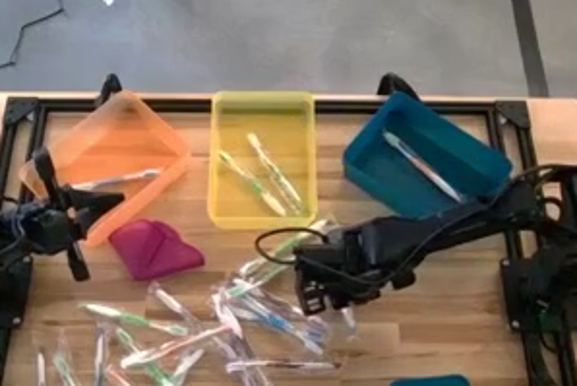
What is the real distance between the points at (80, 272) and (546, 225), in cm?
58.3
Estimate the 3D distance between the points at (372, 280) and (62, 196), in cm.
42.4
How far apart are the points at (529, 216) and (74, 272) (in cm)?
57.3
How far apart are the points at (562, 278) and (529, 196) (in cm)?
26.0
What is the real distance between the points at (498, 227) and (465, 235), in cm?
3.9
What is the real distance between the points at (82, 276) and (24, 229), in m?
0.100
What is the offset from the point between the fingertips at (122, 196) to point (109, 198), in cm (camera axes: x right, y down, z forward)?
-1.5, 0.3, -1.6
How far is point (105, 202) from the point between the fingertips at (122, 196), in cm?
2.8
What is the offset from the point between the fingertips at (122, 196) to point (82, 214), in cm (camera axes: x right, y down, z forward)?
-5.3, 2.4, -1.5
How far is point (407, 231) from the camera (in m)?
0.782
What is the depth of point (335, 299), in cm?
96.2
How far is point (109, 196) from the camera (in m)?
0.843
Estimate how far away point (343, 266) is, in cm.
85.0
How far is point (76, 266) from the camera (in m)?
0.828
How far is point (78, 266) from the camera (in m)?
0.829
